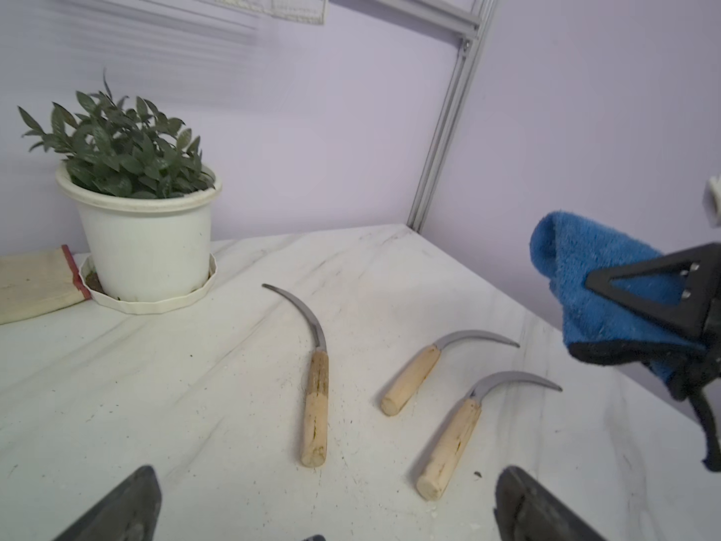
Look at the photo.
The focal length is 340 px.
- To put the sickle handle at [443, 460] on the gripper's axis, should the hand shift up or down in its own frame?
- down
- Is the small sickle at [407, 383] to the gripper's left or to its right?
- right
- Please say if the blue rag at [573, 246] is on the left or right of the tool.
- right
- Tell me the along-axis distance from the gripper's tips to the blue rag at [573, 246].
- 8.9 inches
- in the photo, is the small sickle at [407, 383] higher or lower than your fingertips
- higher
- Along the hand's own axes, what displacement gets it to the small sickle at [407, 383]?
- right 3.2 inches, down 6.5 inches and forward 9.2 inches
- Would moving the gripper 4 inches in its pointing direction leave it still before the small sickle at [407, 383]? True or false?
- true
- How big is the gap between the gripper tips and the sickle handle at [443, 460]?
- 9.9 inches
